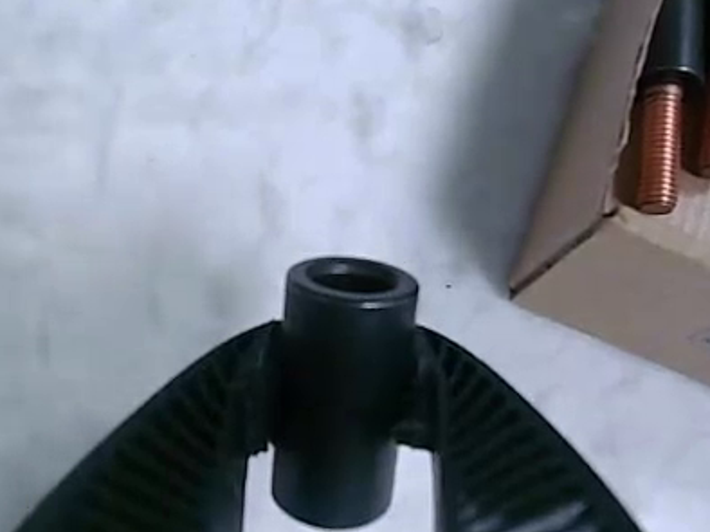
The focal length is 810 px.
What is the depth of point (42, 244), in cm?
17.8
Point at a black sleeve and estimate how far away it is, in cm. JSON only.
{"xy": [343, 399], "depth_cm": 12.0}
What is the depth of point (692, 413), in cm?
18.4
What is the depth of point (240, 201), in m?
0.189
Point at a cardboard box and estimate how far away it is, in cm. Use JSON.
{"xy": [646, 284], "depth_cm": 15.4}
